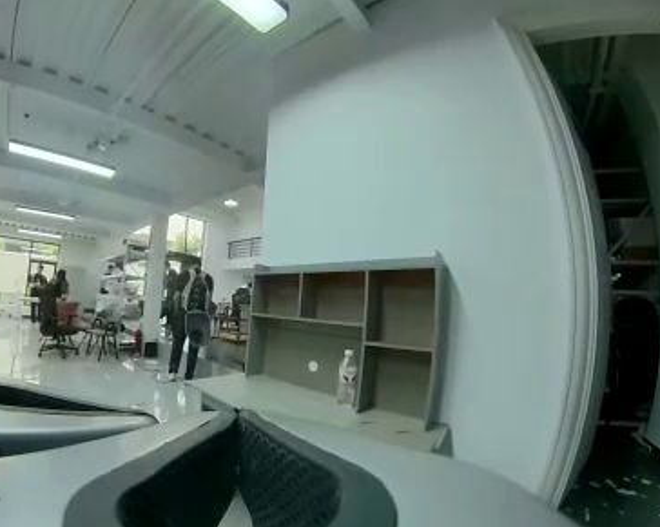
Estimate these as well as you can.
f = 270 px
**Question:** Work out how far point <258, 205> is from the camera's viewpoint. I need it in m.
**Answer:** 3.72 metres

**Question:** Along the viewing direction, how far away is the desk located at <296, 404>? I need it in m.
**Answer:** 0.99 metres

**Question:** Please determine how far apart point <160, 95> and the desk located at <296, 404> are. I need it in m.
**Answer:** 2.56 metres

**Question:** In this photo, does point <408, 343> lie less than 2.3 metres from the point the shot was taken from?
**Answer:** yes

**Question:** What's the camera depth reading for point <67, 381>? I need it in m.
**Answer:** 1.86 metres

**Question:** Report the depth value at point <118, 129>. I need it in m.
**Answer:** 2.10 metres

